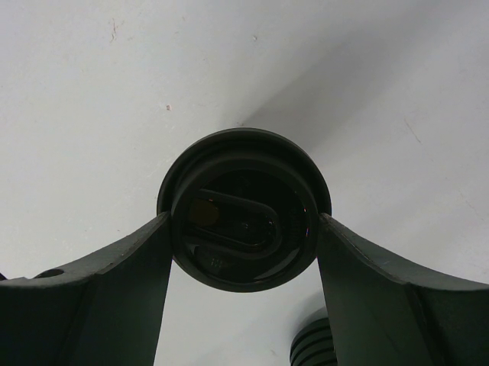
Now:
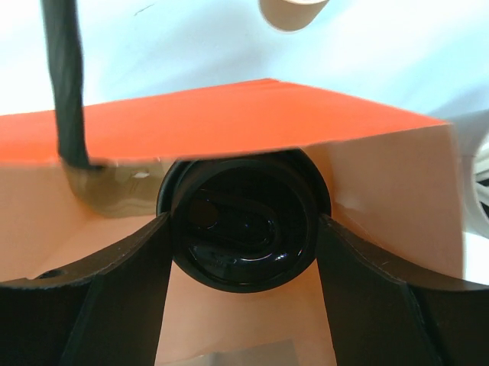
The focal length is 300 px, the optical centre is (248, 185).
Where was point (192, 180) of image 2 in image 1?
moved
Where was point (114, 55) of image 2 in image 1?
out of view
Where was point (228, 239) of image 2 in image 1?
moved
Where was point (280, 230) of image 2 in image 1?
moved
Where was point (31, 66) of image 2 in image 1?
out of view
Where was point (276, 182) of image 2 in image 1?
moved
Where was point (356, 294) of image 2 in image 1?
on the gripper
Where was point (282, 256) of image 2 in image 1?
moved
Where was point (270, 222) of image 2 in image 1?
moved
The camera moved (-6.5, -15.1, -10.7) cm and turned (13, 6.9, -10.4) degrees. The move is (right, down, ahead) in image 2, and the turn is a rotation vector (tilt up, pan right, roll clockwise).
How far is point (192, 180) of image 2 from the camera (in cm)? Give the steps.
Match in image 1: it moved, so can't triangulate
Estimated depth ≈ 13.8 cm
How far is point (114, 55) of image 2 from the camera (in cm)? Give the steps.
Match in image 1: out of view, so can't triangulate
Estimated depth ≈ 32.7 cm
